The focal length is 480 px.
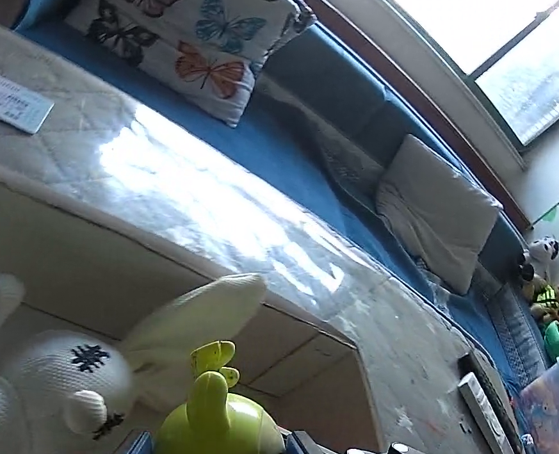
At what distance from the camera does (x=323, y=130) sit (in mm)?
1795

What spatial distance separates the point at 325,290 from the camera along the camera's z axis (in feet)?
1.43

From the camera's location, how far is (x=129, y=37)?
1240 mm

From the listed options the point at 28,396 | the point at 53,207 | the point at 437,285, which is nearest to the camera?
the point at 28,396

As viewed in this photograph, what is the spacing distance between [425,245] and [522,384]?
75.4 centimetres

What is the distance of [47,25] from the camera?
3.539 ft

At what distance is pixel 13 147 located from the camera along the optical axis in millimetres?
277

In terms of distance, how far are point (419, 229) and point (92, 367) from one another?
1822mm

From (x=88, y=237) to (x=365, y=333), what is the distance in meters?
0.32

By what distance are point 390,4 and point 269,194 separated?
7.323 feet

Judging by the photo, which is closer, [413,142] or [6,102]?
[6,102]

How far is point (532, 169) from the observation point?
8.858 ft

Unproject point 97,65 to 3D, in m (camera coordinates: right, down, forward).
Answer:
(-0.444, -0.432, 1.110)

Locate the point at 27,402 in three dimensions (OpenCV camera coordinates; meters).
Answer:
(-0.087, 0.058, 0.138)

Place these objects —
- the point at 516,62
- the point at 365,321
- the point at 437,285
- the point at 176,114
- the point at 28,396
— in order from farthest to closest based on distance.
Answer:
the point at 516,62 > the point at 437,285 > the point at 176,114 > the point at 365,321 > the point at 28,396

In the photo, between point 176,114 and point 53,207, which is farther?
point 176,114

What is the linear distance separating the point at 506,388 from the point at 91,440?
185.7 cm

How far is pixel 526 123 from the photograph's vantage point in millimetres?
2735

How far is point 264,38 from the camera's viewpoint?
1.42m

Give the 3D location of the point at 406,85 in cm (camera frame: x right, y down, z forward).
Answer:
(61.2, -69.6, 217.3)

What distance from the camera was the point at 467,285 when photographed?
194.7 centimetres

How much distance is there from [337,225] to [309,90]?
576 mm

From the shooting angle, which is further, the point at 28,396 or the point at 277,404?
the point at 277,404
